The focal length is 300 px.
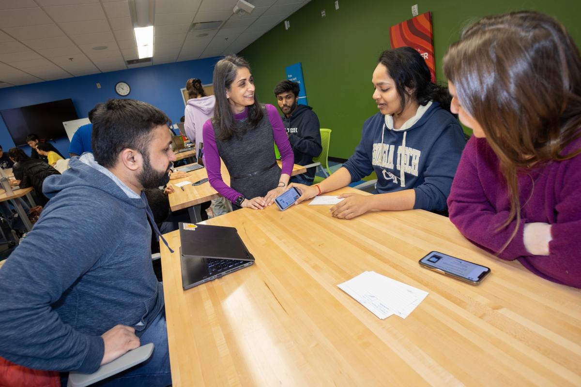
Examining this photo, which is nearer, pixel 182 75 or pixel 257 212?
pixel 257 212

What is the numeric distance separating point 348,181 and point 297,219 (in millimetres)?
503

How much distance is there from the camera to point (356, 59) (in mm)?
4859

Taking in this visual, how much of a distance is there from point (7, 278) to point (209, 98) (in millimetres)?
2921

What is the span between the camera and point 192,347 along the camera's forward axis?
76cm

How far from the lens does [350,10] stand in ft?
15.4

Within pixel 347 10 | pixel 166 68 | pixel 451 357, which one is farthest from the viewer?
pixel 166 68

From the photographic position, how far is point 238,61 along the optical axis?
6.07ft

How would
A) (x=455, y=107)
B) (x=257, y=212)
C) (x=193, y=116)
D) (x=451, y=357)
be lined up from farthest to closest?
1. (x=193, y=116)
2. (x=257, y=212)
3. (x=455, y=107)
4. (x=451, y=357)

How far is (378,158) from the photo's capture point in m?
1.73

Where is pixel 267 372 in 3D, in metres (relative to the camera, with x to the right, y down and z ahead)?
(-0.05, 0.39, 0.65)

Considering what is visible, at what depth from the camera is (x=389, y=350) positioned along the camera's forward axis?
0.65 m

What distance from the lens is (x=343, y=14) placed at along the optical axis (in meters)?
4.83

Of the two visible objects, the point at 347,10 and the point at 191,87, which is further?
the point at 347,10

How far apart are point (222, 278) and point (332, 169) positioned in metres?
4.82

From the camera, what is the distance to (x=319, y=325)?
75cm

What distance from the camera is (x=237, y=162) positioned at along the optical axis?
77.9 inches

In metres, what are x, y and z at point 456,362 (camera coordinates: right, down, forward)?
(0.33, 0.34, 0.60)

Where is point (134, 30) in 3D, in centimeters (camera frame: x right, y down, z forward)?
(-267, -280, 516)

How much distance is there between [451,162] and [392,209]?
37cm

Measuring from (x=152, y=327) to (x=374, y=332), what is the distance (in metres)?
0.86

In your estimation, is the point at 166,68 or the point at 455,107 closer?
the point at 455,107

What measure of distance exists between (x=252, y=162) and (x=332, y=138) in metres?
4.41
